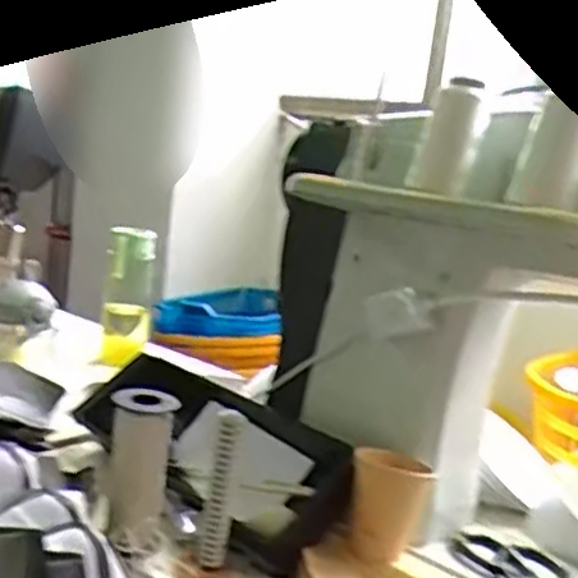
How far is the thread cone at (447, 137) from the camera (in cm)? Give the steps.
Endpoints: (473, 78), (430, 193)
Actual span ≈ 10.7 cm
Span in the image = sqrt((473 - 430)^2 + (193 - 78)^2) = 123 px
Focal length ≈ 790 px
Distance from the camera = focal length * actual span / span in the image = 790 * 10.7 / 123 = 68.7 cm
